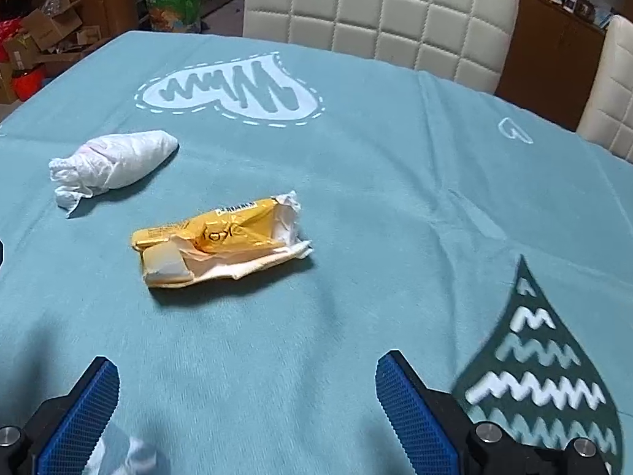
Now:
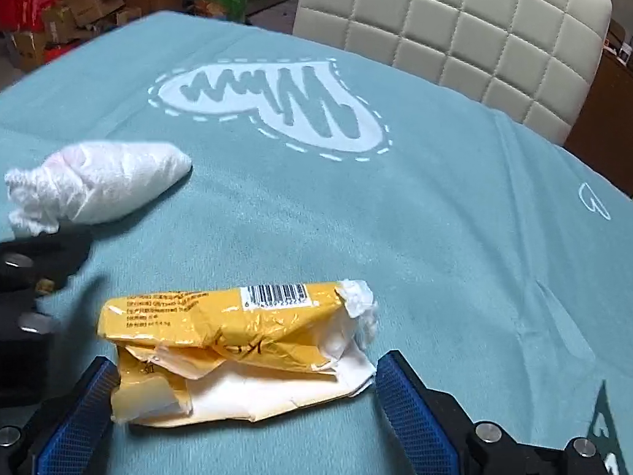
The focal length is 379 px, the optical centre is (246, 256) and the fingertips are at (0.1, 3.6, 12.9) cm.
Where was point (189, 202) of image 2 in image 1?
[180, 167]
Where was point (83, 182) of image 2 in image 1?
[108, 159]
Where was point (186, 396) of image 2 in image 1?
[193, 271]
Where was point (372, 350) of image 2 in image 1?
[312, 237]
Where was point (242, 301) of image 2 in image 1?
[216, 211]
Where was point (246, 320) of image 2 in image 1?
[220, 219]
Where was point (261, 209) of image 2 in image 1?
[230, 165]
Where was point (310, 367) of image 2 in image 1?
[266, 241]
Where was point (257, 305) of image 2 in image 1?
[225, 211]
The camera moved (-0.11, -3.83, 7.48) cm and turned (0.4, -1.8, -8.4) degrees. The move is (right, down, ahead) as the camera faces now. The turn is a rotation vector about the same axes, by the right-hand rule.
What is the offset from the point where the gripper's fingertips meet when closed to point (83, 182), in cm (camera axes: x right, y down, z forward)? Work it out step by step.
Same point in image 1: (108, 159)
Lens distortion: large, but it mostly cancels out here
Without the rotation = (108, 159) rotated by (-0.4, 1.8, 8.4) degrees = (137, 145)
Parallax in x = 137 - 83 = 54 px
Pixels from centre = 137 - 246 = -109 px
Depth = (focal length * move right - pixels from centre * move ahead) / parallax = (379 * (-0.11) - (-109) * 7.48) / 54 = (-41.69 - (-815.32)) / 54 = 773.63 / 54 = 14.3 cm
Right of the camera ~ -6.7 cm
Down from the camera ~ -3.0 cm
From the fingertips = (right, down, depth) - fingertips = (-6.7, -3.0, 14.3) - (0.1, 3.6, 12.9) = (-6.8, -6.6, 1.4) cm
Between the fingers? no
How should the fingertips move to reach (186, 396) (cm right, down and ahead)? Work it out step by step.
Same point in image 1: (193, 271)
Lens distortion: small
Without the rotation = (193, 271) rotated by (-0.4, 1.8, 8.4) degrees = (203, 267)
Parallax in y = 267 - 396 = -129 px
Pixels from centre = 267 - 256 = 11 px
Depth = (focal length * move down - pixels from centre * move ahead) / parallax = (379 * (-3.83) - 11 * 7.48) / (-129) = (-1451.57 - 82.28) / (-129) = -1533.85 / (-129) = 11.9 cm
Right of the camera ~ -2.0 cm
Down from the camera ~ 4.7 cm
From the fingertips = (right, down, depth) - fingertips = (-2.0, 4.7, 11.9) - (0.1, 3.6, 12.9) = (-2.1, 1.1, -1.0) cm
Between the fingers? maybe
